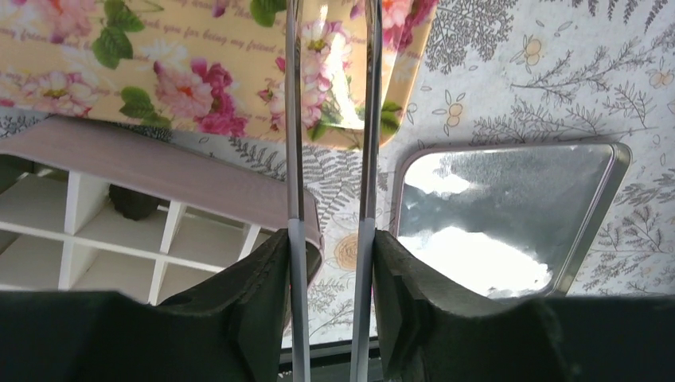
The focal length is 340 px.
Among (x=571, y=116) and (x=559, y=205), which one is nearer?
(x=571, y=116)

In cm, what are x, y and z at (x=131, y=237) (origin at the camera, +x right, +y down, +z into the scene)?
(-11.9, 2.5, 19.5)

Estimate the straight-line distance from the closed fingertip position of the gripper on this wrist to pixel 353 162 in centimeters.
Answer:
10.3

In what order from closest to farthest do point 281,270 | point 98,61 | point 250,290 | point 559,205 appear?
point 250,290 < point 281,270 < point 98,61 < point 559,205

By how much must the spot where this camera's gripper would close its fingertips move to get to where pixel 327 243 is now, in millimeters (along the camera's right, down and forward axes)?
(-7, 21, 127)

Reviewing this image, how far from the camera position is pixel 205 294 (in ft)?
0.253

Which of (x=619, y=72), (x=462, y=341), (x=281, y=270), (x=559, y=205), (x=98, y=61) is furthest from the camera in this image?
(x=559, y=205)

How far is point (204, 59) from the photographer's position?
7.54 inches

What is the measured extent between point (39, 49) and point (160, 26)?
0.064 meters

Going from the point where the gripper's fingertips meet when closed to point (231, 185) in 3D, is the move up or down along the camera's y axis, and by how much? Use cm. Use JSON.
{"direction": "up", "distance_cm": 2.4}

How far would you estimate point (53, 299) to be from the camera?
33mm

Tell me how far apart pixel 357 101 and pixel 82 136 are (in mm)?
155

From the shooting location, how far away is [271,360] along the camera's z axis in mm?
94

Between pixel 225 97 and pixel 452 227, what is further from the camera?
pixel 452 227

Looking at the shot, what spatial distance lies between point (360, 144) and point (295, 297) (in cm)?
12.0

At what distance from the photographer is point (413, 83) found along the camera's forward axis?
20.3cm

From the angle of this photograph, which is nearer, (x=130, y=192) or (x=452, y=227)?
(x=130, y=192)

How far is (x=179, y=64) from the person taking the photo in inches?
7.53

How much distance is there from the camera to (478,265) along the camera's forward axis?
312 millimetres

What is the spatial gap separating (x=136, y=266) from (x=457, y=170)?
0.236m

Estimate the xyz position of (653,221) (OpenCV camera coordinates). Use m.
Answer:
(0.293, 0.025, 0.317)

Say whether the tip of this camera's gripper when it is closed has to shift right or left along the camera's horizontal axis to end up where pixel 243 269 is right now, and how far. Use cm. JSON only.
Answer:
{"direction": "left", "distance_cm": 2.5}

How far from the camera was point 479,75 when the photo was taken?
22.2 cm

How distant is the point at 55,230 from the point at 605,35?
0.348 meters

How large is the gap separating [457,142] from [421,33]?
0.085m

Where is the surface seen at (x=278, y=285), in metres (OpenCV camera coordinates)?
(-0.018, 0.027, 0.103)

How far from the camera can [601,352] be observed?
30 millimetres
